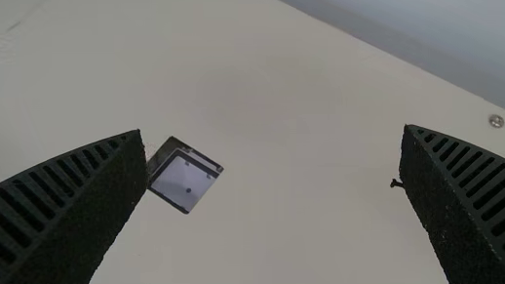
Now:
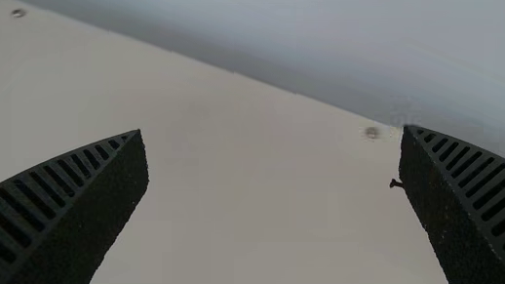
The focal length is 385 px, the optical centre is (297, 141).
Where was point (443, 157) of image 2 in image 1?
on the gripper
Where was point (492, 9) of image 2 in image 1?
out of view
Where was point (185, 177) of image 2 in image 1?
[305, 138]
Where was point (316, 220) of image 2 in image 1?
hidden
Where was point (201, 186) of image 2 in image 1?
[319, 150]
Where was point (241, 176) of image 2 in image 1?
[360, 146]
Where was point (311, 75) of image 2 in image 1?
[445, 48]
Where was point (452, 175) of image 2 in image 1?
on the gripper
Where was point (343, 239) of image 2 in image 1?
hidden
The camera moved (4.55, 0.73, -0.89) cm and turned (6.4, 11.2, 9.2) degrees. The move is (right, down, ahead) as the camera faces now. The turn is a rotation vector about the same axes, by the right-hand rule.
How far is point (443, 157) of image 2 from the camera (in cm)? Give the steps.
Same point in image 1: it moves with the camera, so can't triangulate
Depth by eye ≈ 10.2 cm
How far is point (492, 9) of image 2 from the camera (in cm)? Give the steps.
Same point in image 1: out of view, so can't triangulate
Depth by eye ≈ 33.4 cm
